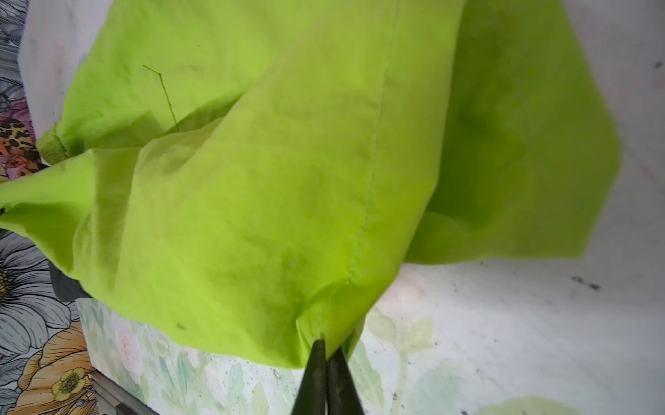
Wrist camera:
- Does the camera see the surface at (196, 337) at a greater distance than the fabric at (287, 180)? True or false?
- true
